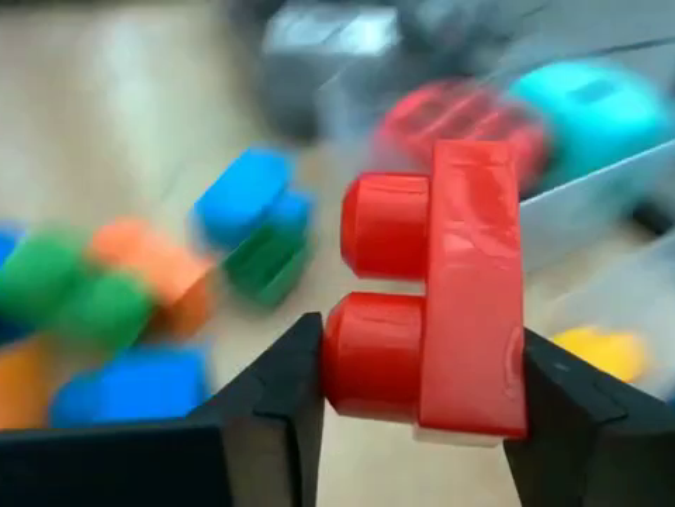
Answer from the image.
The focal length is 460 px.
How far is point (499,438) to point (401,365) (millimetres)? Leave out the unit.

22

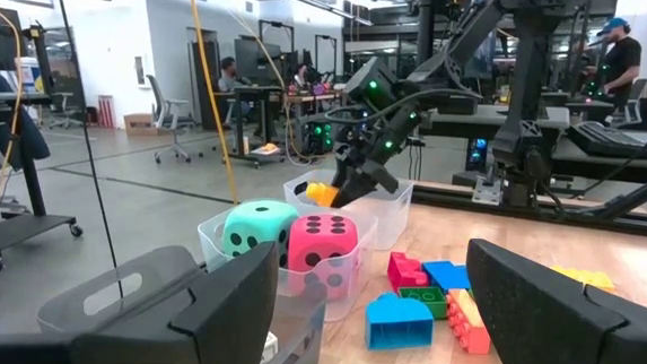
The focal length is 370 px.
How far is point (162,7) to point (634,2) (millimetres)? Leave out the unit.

6350

